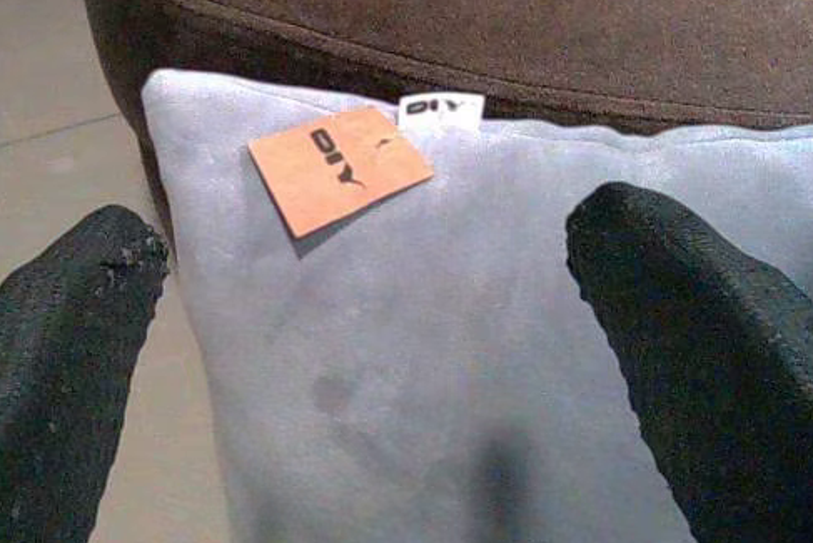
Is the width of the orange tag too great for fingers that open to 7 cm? No
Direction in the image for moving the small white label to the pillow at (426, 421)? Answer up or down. Down
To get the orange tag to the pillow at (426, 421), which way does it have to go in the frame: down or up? Down
